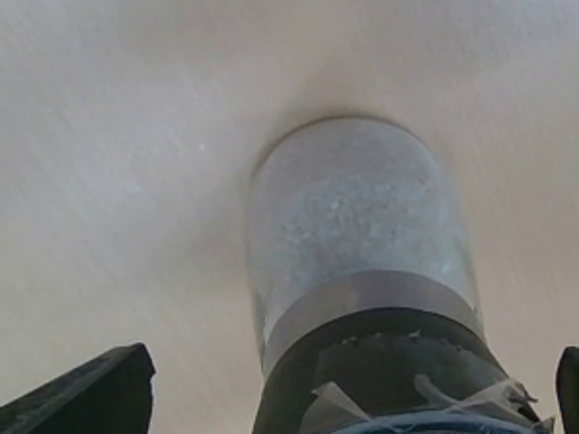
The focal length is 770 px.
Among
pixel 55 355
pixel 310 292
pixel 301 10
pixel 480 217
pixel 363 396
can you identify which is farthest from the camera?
pixel 55 355

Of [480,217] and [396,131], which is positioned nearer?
[396,131]

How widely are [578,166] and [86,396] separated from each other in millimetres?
168

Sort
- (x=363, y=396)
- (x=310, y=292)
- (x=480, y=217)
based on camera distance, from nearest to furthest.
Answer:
(x=363, y=396)
(x=310, y=292)
(x=480, y=217)

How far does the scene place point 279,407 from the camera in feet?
0.406

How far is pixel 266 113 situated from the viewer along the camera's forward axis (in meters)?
0.222

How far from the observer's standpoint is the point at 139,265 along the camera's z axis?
0.245 meters

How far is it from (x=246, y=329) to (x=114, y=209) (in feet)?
0.193

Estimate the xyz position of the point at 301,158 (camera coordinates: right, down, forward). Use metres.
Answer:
(0.004, -0.015, 0.205)

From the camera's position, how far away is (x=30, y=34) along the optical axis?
21.2cm

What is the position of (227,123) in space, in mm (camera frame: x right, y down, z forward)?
(-17, -26, 223)

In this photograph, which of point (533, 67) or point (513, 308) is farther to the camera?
point (513, 308)

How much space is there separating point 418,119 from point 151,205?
8.3 centimetres

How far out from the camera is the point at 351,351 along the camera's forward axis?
0.127 metres

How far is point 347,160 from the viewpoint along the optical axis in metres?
0.195

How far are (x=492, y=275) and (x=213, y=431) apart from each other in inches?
4.55

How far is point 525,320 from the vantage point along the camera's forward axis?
257 mm

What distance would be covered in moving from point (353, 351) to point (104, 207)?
129mm

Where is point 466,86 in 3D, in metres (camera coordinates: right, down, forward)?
(0.051, -0.037, 0.218)

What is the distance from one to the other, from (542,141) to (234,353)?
0.404 ft

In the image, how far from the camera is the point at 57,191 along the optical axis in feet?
0.764

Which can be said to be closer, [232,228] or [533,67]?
[533,67]

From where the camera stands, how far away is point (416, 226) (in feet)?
0.556
